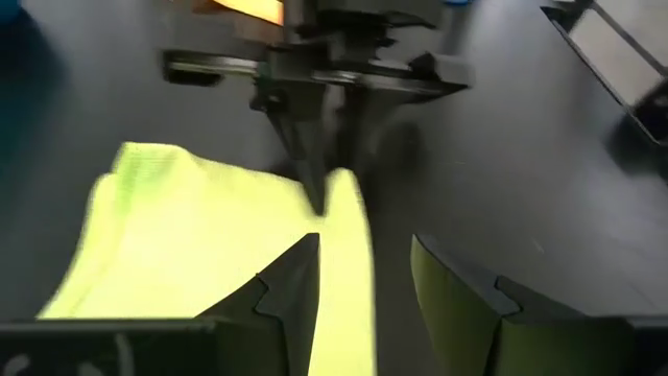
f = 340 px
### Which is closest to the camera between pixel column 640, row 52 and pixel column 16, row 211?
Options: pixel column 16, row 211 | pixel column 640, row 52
pixel column 16, row 211

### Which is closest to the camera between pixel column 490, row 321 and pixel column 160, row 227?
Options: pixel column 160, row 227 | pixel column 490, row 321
pixel column 490, row 321

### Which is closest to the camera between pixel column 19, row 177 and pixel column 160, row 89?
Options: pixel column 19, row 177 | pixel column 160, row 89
pixel column 19, row 177

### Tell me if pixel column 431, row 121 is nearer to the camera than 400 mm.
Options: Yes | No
Yes

